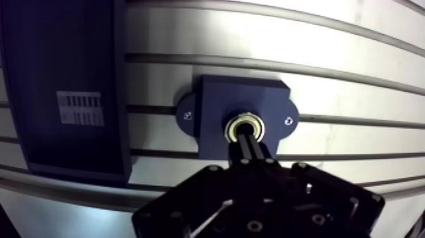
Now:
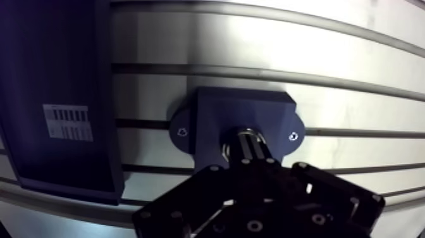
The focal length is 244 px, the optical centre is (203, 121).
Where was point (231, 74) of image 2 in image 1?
[233, 64]
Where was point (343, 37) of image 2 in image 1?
[332, 32]
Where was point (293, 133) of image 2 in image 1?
[288, 118]
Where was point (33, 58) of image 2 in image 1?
[49, 48]
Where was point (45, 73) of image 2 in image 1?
[61, 61]
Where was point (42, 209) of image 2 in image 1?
[49, 196]
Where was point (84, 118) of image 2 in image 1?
[96, 104]
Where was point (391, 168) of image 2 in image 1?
[383, 157]
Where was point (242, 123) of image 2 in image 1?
[242, 108]
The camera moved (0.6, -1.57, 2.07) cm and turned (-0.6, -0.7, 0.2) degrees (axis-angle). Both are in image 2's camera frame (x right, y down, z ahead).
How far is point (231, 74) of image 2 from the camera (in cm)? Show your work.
Same point in image 1: (233, 64)
Lens distortion: small
Without the rotation = (233, 64) rotated by (0.6, 0.7, -0.2) degrees = (236, 61)
Shift in y = 61 − 74 = -13 px
Pixels from centre = 61 − 121 = -60 px
Depth = (focal length × move down − pixels from centre × move ahead) ÷ shift = (244 × (-1.57) − (-60) × 2.07) ÷ (-13) = (-383.08 − (-124.2)) ÷ (-13) = -258.88 ÷ (-13) = 19.9 cm
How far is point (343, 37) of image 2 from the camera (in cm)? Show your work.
Same point in image 1: (332, 32)
Lens distortion: too large to triangulate
Depth ≈ 17.2 cm
